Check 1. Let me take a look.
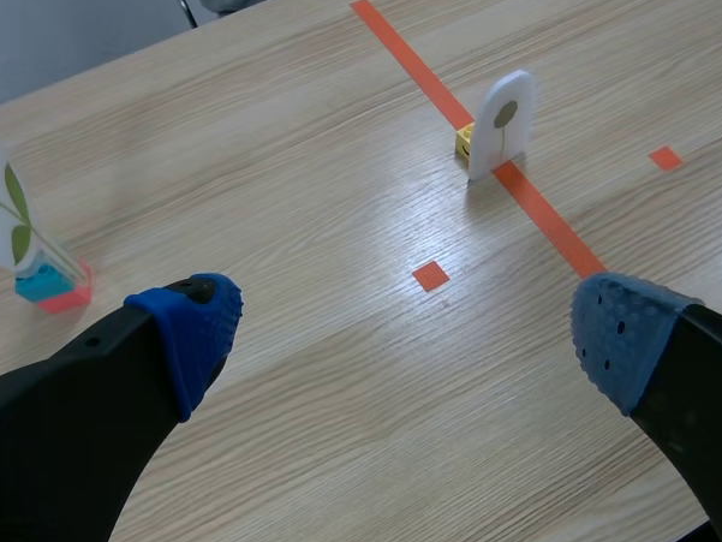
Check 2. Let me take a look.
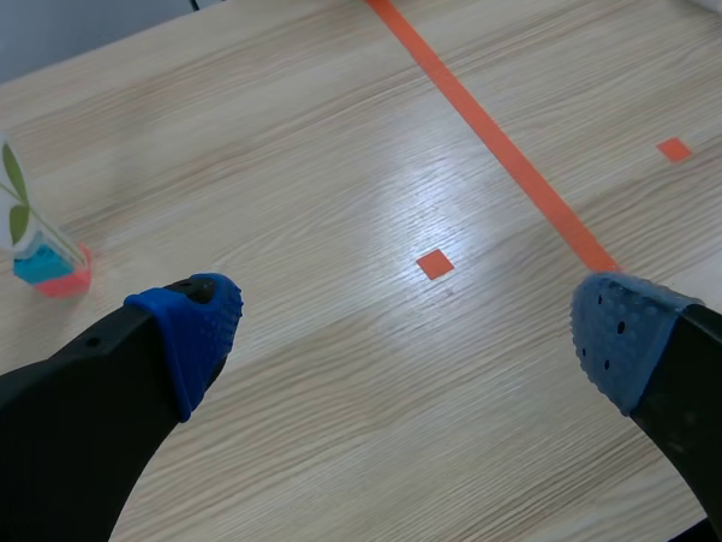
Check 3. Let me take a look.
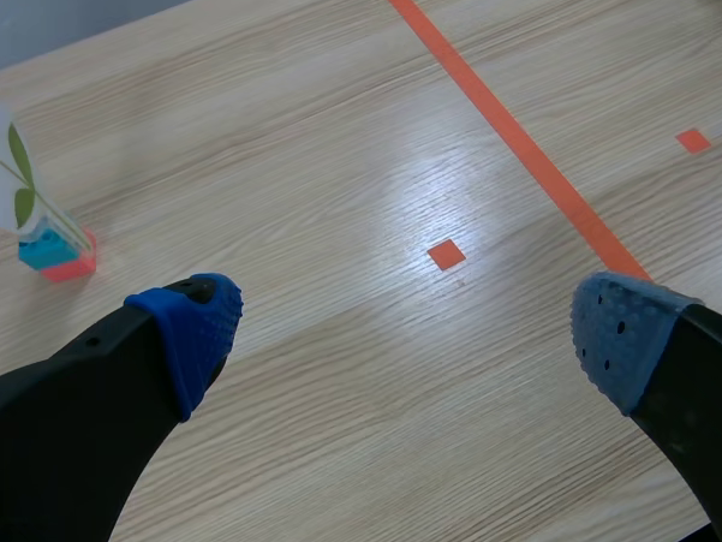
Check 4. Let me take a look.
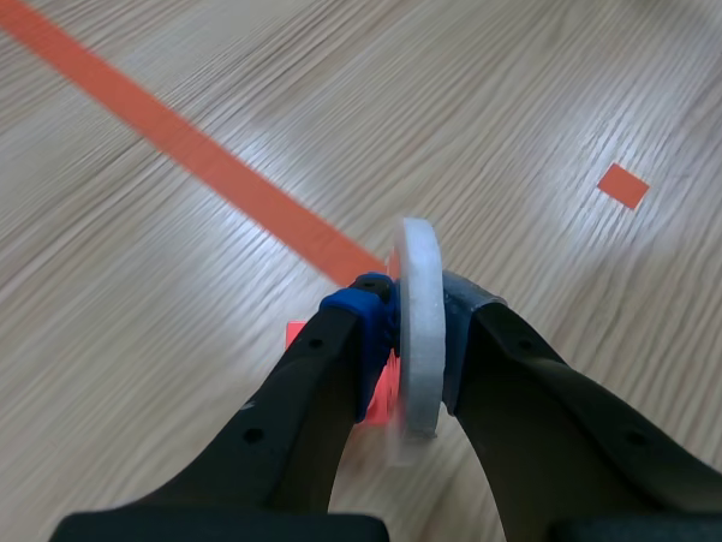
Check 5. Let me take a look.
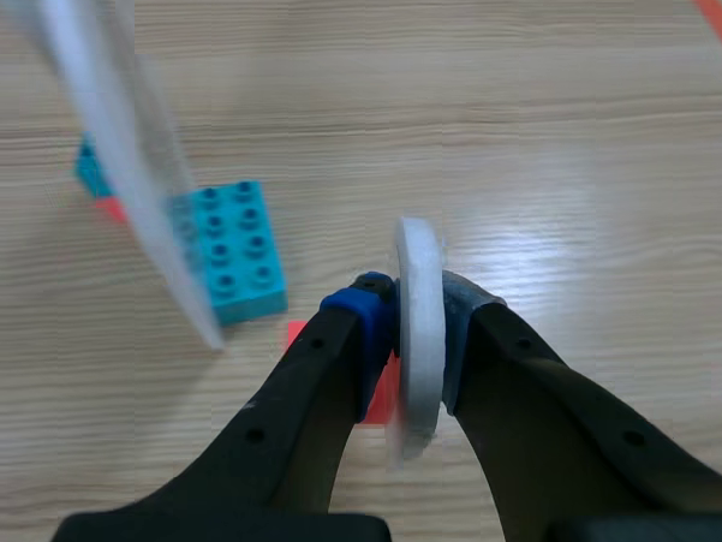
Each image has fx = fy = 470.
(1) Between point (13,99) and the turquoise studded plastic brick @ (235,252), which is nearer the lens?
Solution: The turquoise studded plastic brick @ (235,252)
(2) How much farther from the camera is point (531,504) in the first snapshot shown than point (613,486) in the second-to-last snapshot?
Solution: 0.199 m
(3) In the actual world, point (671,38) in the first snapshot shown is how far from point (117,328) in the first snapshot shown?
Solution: 0.527 m
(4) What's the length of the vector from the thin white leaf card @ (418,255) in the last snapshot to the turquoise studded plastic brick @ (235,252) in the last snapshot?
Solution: 0.103 m
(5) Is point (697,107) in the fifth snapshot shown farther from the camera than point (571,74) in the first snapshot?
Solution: Nope
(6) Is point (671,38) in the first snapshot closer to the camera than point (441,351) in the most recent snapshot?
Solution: Nope
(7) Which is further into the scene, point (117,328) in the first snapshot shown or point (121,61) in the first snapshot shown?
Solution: Point (121,61) in the first snapshot shown
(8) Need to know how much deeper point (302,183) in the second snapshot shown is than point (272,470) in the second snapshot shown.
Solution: 0.096 m
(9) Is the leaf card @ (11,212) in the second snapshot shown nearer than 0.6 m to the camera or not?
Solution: Yep
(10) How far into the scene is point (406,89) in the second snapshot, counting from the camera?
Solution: 0.420 m
